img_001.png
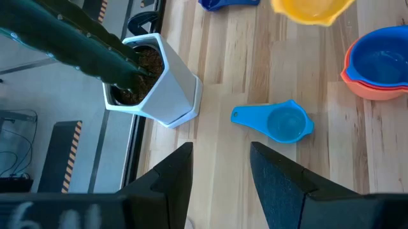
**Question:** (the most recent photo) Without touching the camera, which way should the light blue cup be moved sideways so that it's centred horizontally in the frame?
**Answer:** left

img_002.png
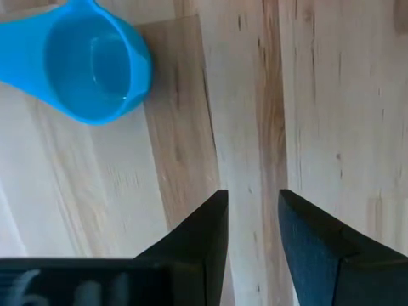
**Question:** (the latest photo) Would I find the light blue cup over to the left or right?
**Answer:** left

